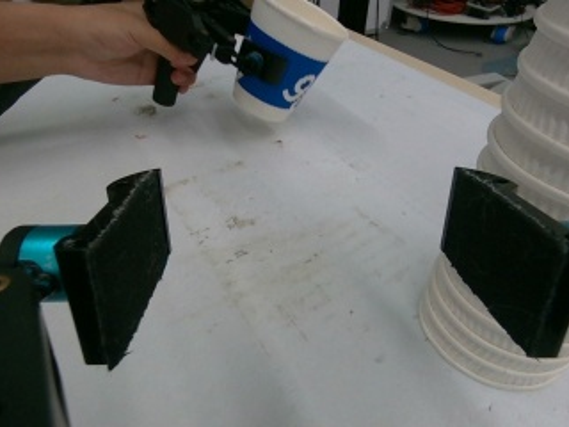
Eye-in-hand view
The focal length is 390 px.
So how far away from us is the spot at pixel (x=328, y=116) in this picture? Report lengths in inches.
16.3

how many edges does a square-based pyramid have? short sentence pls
A square-based pyramid has eight edges.

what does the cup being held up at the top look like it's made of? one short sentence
It looks like it's made of paper.

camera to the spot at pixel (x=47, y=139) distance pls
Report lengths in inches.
14.6

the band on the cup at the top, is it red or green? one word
Blue

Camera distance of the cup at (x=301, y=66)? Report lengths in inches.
12.3

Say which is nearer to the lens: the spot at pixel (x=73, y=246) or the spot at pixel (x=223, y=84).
spot at pixel (x=73, y=246)

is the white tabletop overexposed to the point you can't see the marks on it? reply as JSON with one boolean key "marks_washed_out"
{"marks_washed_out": false}

